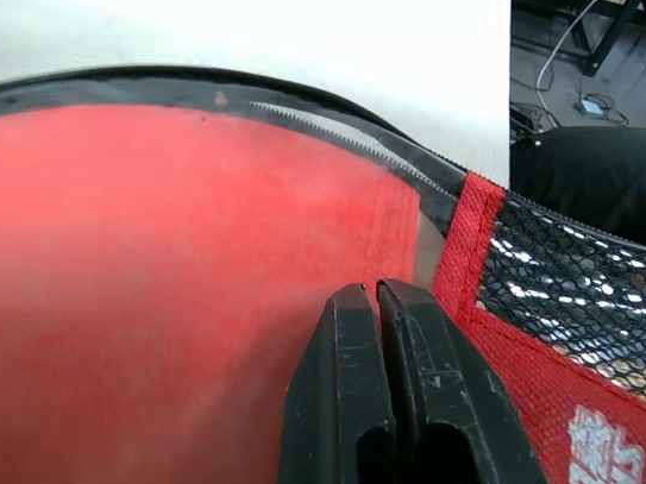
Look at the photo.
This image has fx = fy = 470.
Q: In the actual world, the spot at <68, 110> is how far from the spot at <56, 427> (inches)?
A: Approximately 3.7 inches.
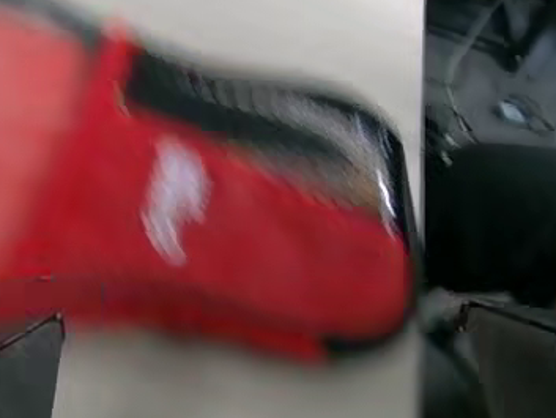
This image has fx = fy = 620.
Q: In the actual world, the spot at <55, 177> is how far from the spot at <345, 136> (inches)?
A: Approximately 4.4 inches.
